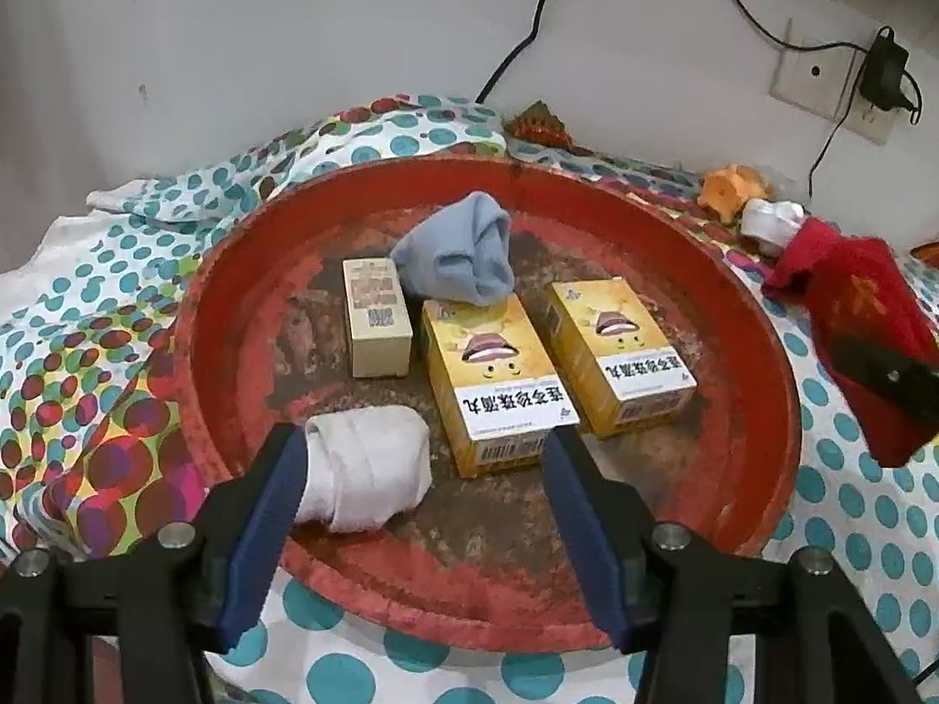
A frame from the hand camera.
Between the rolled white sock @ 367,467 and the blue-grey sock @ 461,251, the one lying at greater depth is the blue-grey sock.
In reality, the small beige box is 3.0 centimetres wide.
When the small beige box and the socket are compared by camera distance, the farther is the socket.
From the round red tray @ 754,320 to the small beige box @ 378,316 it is 22.1 centimetres.
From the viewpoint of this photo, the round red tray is 26.6 centimetres away.
